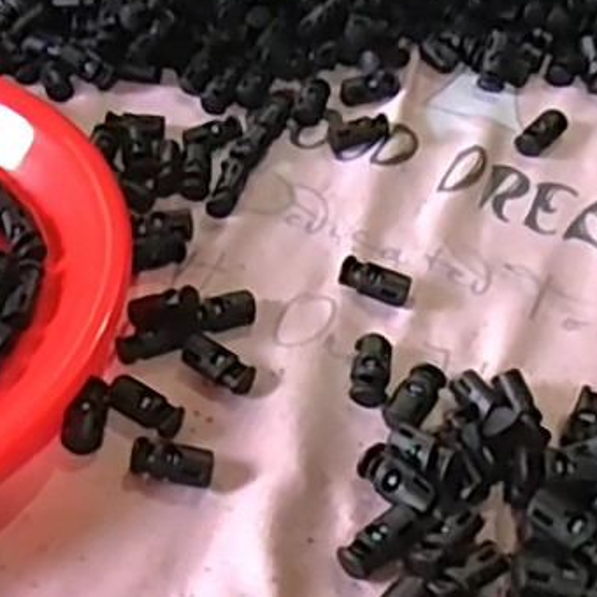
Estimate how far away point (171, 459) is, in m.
0.324
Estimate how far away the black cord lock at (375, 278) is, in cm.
38.2
